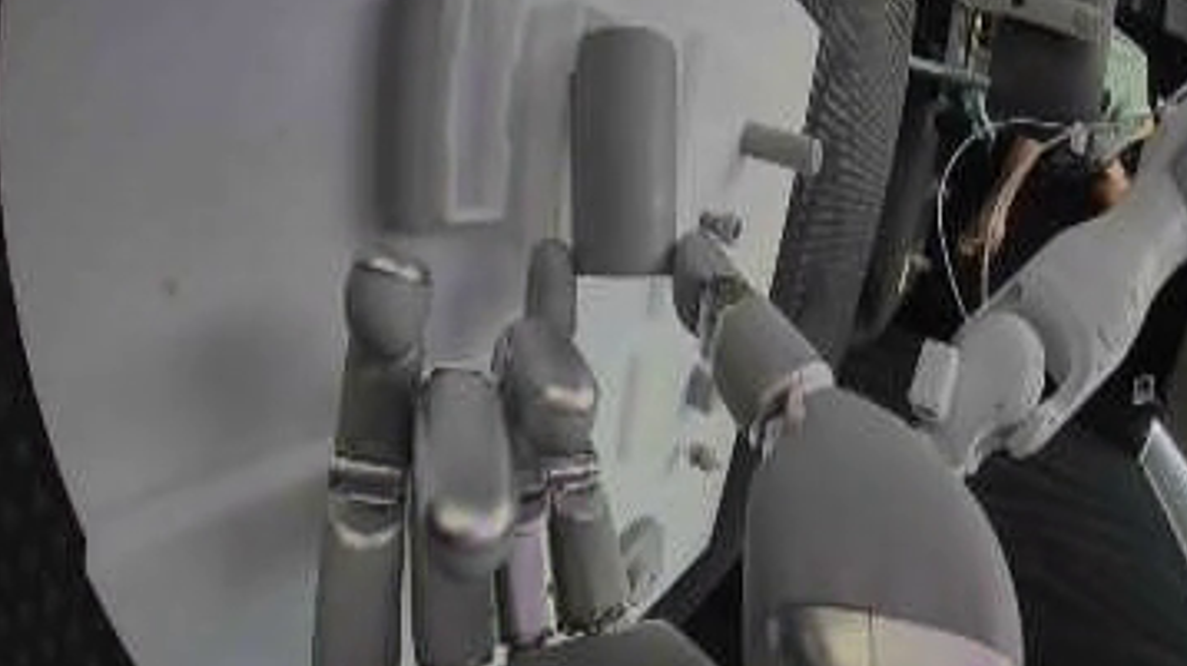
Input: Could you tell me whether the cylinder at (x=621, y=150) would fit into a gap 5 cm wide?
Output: Yes.
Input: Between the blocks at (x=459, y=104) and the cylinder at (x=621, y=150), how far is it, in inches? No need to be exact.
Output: About 2 in.
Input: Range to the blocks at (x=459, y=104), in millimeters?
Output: About 105 mm.
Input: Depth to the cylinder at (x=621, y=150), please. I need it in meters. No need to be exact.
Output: About 0.12 m.
